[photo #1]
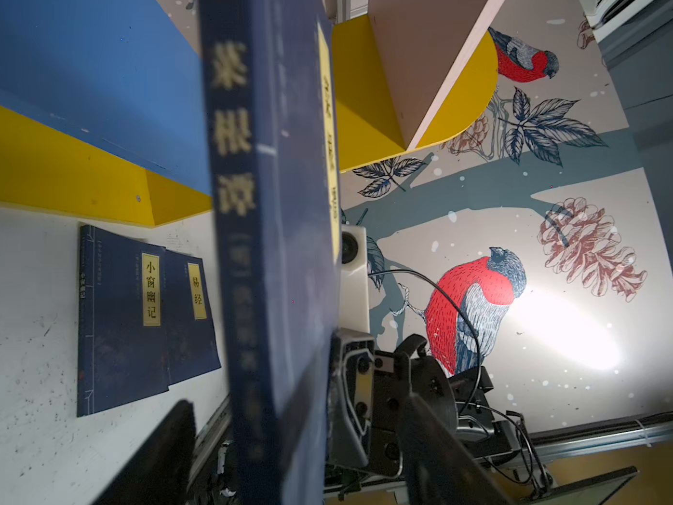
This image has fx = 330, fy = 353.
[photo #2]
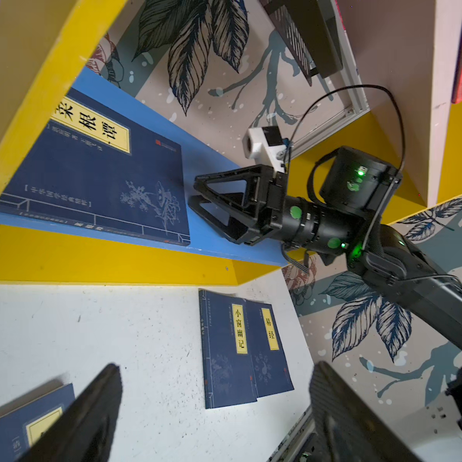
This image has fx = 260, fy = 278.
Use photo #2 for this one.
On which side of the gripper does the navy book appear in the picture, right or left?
left

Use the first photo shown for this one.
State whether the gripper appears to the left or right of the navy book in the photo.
right

